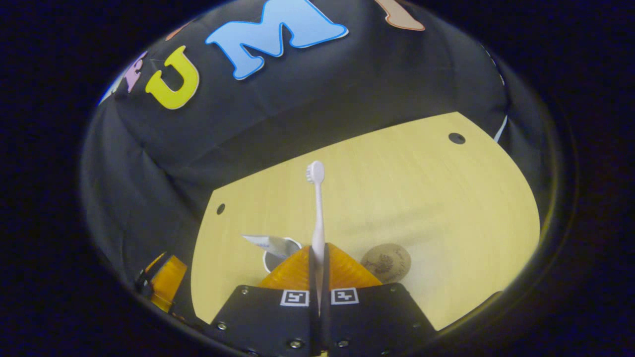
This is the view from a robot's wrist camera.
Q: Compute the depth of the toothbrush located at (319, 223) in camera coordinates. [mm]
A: 150 mm
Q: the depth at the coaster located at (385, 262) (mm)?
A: 250 mm
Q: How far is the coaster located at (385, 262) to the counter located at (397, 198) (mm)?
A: 154 mm
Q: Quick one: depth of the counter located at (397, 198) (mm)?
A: 320 mm
